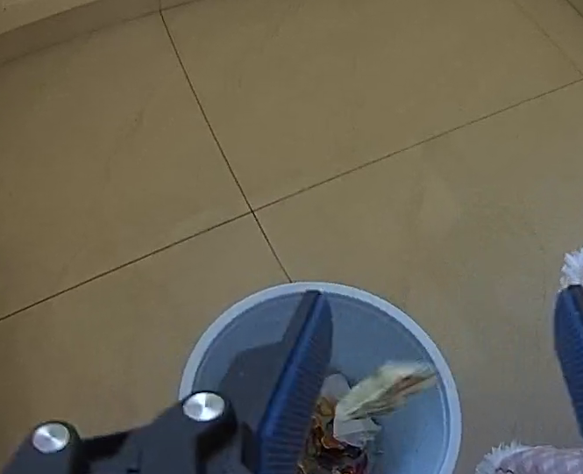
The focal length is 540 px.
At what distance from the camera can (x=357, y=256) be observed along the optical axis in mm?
806

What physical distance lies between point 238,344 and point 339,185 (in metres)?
0.414

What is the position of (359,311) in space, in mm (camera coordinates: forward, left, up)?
(506, -62, -70)

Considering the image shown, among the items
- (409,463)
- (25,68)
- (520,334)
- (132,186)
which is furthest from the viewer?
(25,68)

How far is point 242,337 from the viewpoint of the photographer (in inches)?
19.98

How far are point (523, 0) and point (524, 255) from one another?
699 millimetres

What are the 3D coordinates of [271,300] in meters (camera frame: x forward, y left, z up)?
(0.495, 0.020, -0.058)

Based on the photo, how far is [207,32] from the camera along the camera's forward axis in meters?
0.978

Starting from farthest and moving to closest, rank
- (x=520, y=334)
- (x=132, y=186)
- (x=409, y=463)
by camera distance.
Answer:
1. (x=132, y=186)
2. (x=520, y=334)
3. (x=409, y=463)

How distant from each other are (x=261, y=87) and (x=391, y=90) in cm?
23.9

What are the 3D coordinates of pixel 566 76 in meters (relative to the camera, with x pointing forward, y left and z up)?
(1.018, -0.588, 0.344)

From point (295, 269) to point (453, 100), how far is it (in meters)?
0.455

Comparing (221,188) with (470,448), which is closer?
(470,448)

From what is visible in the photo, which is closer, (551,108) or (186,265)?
(186,265)

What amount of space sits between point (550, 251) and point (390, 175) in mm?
299

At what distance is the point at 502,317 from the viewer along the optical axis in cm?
77.2

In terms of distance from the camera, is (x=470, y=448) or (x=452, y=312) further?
(x=452, y=312)

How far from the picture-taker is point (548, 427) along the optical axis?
69.4 centimetres

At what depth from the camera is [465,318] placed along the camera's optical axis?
771mm

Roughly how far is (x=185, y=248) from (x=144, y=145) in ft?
0.649

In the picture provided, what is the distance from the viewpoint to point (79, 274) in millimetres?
762

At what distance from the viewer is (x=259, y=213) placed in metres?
0.825

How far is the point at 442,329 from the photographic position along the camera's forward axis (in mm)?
762
